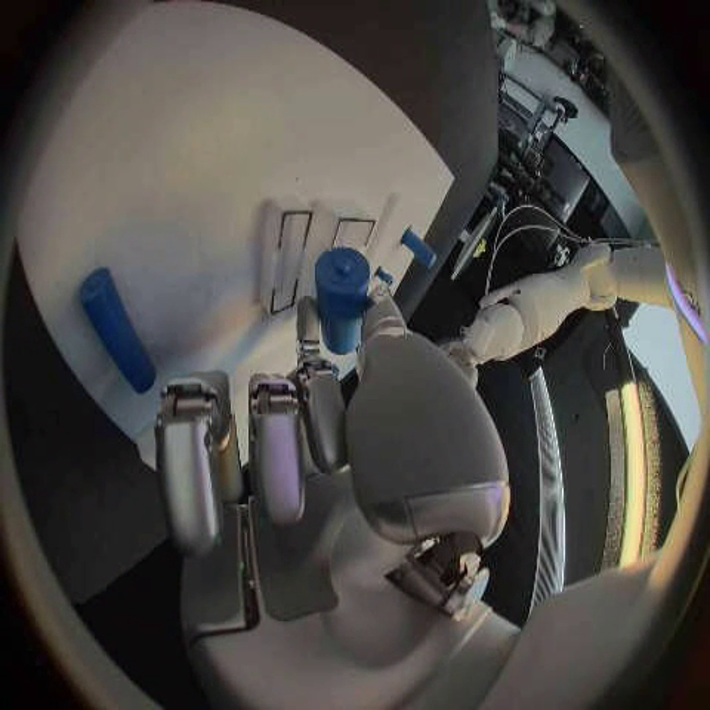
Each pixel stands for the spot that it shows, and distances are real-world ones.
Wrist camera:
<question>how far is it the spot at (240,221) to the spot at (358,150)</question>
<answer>about 3.2 inches</answer>
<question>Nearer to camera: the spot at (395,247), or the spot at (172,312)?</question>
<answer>the spot at (172,312)</answer>
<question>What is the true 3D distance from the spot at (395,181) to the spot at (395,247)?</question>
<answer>about 3.5 inches</answer>
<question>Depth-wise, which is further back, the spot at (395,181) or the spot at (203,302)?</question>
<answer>the spot at (395,181)</answer>
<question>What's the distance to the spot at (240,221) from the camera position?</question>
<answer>about 3.1 inches</answer>
